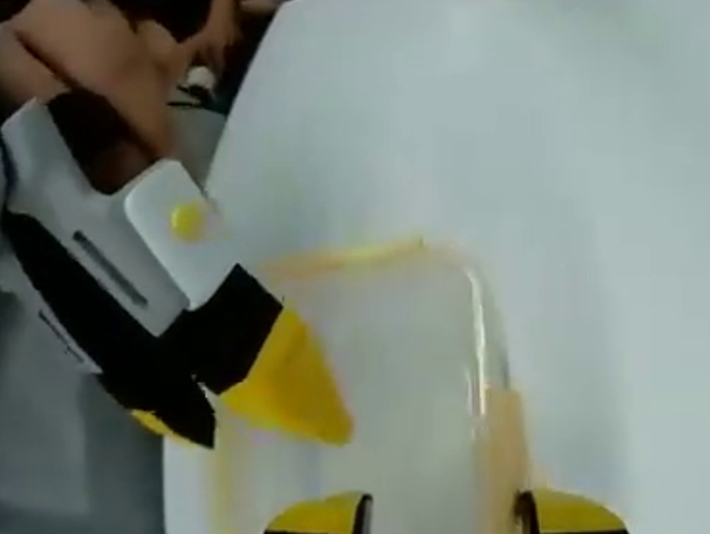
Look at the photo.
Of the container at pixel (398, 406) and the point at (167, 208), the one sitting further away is the container at pixel (398, 406).
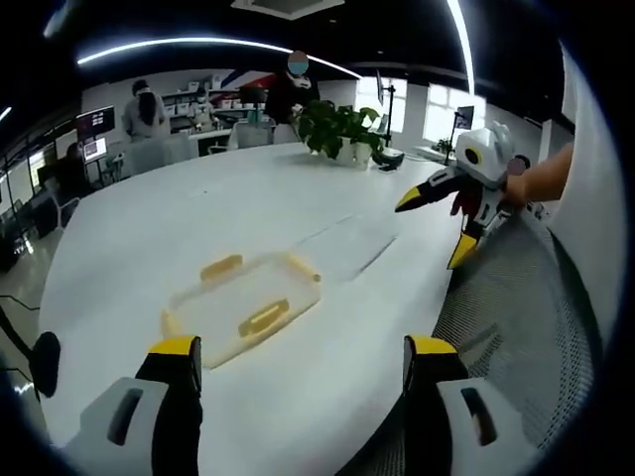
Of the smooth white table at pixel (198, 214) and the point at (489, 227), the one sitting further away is the smooth white table at pixel (198, 214).
